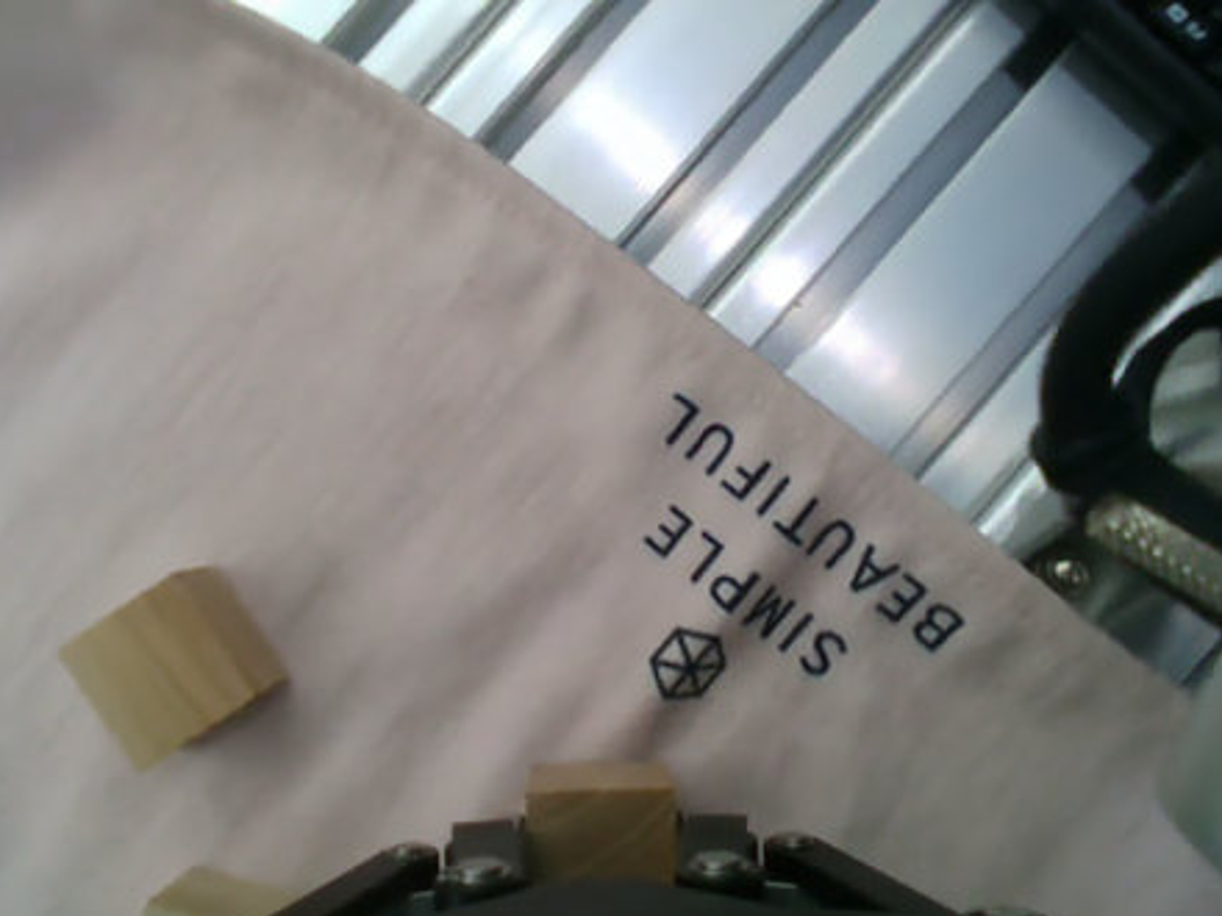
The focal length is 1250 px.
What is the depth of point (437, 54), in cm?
28.8
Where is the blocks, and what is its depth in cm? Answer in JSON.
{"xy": [170, 667], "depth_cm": 25.3}
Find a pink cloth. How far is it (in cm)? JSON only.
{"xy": [281, 331], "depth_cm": 28.2}
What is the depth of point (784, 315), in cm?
28.9
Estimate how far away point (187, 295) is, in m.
0.281
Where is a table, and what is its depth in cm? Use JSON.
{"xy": [781, 192], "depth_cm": 28.9}
